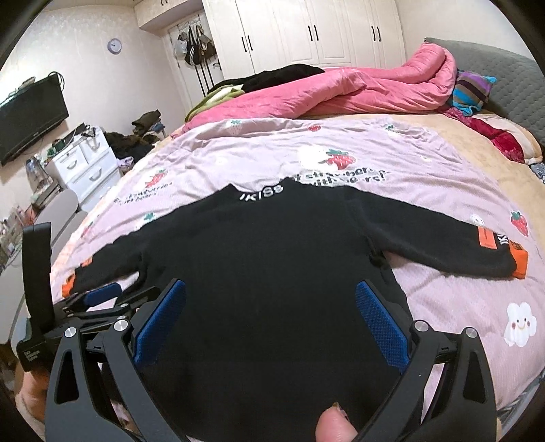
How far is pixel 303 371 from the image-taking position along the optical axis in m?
0.171

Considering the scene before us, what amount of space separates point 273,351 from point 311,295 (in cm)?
8.4

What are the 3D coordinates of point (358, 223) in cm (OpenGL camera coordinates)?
(13.7, 0.0, -30.6)

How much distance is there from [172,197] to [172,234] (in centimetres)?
16.9

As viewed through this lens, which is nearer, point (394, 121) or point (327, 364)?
point (327, 364)

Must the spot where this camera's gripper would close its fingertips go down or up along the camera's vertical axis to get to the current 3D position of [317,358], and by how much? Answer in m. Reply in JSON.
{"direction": "down", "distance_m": 0.102}

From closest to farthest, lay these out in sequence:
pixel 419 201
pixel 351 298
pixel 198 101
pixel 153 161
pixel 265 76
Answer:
pixel 351 298, pixel 419 201, pixel 153 161, pixel 265 76, pixel 198 101

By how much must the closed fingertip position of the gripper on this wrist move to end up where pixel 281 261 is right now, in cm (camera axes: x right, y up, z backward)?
(1.4, -1.8, -16.5)

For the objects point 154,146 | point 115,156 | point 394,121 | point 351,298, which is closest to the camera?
point 351,298

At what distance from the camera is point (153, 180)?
63.0cm

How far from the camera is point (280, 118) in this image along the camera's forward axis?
73.3 centimetres

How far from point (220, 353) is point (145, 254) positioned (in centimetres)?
23.6

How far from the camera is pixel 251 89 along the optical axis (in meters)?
0.964

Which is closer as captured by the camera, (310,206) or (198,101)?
(310,206)

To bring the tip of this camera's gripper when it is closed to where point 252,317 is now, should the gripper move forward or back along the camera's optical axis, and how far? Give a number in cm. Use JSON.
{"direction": "forward", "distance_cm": 10.2}

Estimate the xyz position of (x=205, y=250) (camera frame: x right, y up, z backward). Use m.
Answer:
(-0.110, -0.046, -0.338)

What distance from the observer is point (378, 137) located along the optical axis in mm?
550

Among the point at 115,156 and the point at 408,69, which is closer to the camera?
the point at 408,69

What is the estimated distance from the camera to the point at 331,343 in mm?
187

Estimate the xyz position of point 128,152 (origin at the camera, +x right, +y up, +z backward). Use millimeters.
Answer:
(-1270, 634, -1466)

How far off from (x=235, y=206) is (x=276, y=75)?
2.885 ft

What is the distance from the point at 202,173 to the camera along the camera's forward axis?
549mm

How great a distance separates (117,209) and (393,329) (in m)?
0.721

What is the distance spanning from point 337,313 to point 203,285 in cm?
18.7

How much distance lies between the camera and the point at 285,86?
80.5 cm

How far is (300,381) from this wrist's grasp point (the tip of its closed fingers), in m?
0.130

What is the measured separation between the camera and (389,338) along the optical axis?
0.223ft
